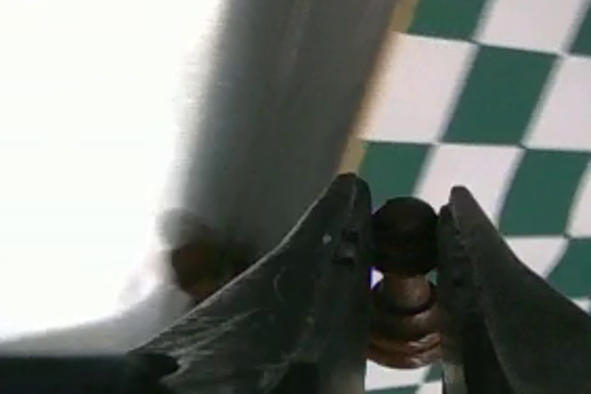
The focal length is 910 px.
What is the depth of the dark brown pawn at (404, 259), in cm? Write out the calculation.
Physical size ~ 2.5 cm
Endpoints: (404, 198), (404, 367)
Size in pixels = 367 - 198 = 169 px
Distance from the camera = focal length * physical size / size in pixels = 910 * 2.5 / 169 = 13.5 cm
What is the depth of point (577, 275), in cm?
37.1
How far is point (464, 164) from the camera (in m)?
0.310
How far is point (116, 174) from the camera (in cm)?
24.8
